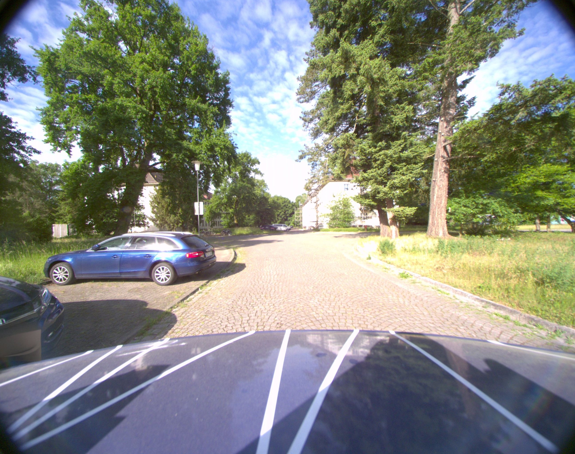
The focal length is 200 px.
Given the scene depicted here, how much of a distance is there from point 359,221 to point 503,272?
1744 inches

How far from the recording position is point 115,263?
540cm

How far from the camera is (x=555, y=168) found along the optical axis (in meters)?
15.4

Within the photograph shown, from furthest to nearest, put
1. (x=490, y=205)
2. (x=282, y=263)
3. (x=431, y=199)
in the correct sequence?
(x=431, y=199)
(x=490, y=205)
(x=282, y=263)

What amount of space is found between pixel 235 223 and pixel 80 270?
200ft

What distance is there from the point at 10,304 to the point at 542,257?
12.1 metres

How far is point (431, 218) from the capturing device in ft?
42.5

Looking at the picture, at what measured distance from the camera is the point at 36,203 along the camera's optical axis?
216 feet

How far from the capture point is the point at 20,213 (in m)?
16.4

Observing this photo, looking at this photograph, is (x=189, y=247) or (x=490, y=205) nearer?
(x=189, y=247)

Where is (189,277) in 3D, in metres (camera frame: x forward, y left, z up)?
(5.47, 2.69, -1.30)

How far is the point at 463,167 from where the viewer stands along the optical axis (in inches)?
556

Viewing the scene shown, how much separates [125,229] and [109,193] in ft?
16.5

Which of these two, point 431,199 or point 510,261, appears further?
point 431,199

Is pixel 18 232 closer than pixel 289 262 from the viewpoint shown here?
No

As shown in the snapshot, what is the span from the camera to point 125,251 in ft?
18.6

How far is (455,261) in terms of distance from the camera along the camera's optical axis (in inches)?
266

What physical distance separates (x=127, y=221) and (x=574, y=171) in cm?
3997

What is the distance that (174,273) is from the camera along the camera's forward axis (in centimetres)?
540

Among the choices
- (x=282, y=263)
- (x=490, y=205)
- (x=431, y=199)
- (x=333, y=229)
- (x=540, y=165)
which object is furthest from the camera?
(x=333, y=229)

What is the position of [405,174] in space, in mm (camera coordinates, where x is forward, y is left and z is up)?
(11928, -6898, 3231)

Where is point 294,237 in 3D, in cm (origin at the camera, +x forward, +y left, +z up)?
(2486, -69, -104)

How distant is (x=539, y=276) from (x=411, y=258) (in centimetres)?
357
